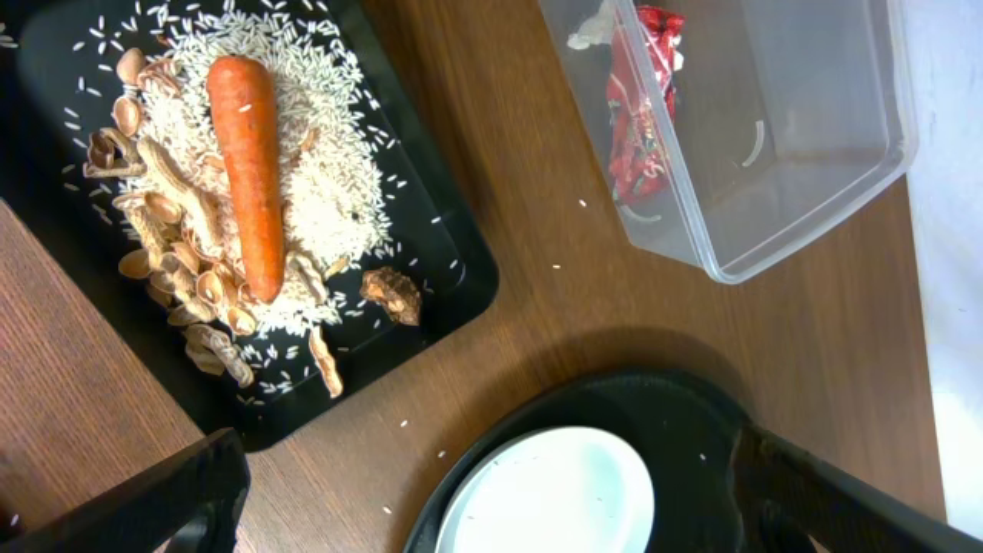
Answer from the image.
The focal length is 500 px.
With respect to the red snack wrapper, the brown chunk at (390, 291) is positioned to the left in the frame.
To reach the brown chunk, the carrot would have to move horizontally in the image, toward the right.
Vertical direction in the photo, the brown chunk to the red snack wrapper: up.
